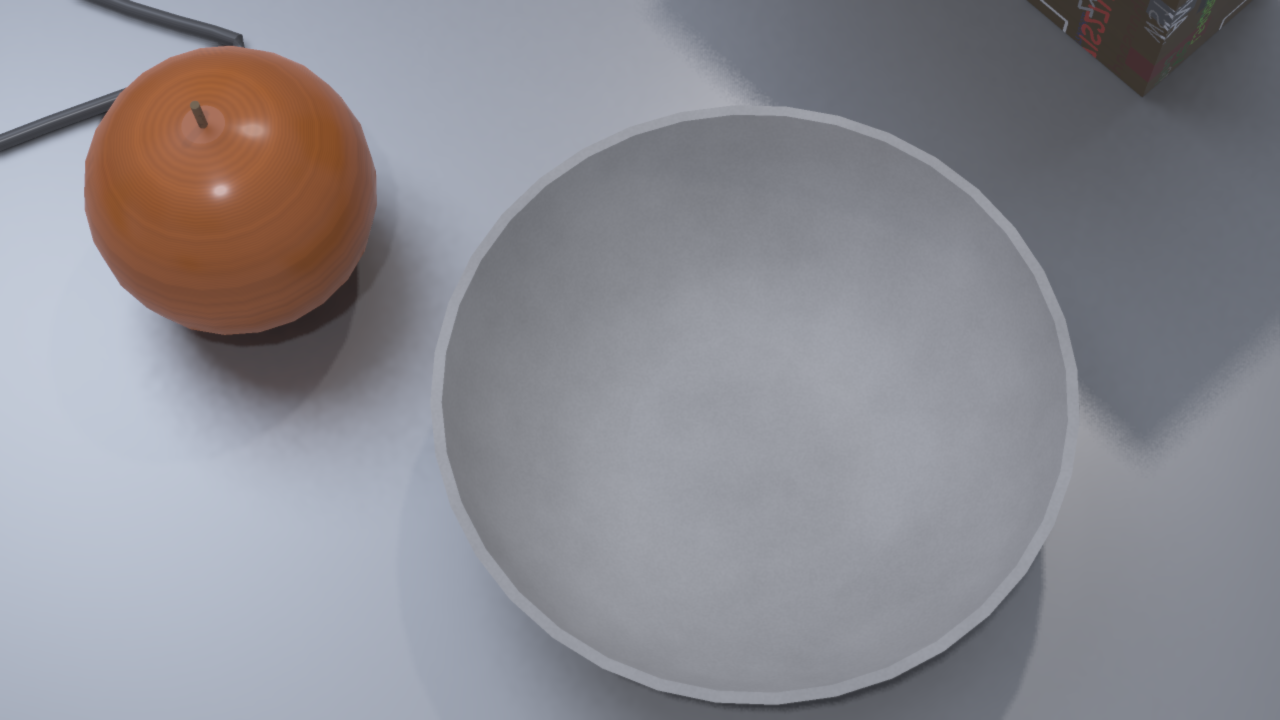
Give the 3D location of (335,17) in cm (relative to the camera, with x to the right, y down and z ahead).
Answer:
(-9.5, -10.7, 64.8)

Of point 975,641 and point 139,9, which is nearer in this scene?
point 975,641

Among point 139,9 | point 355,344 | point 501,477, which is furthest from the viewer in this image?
point 139,9

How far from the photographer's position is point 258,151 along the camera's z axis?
1.795 ft

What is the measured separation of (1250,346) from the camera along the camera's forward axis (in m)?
0.596

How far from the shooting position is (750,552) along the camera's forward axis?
1.873ft

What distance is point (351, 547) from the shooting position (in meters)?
0.579

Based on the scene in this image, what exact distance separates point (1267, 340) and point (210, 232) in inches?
11.76

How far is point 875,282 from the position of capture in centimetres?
59.2

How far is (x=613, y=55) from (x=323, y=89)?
0.106 m

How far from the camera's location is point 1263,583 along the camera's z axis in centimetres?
56.8

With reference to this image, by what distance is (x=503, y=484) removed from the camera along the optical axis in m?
0.559

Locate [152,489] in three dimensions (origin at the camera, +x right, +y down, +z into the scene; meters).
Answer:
(-0.138, 0.037, 0.587)

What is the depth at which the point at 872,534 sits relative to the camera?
1.874 ft

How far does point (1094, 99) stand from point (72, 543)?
32.7 centimetres

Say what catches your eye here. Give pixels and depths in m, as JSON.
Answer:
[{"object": "bowl", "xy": [755, 404], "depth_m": 0.588}]

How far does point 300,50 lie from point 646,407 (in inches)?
6.40
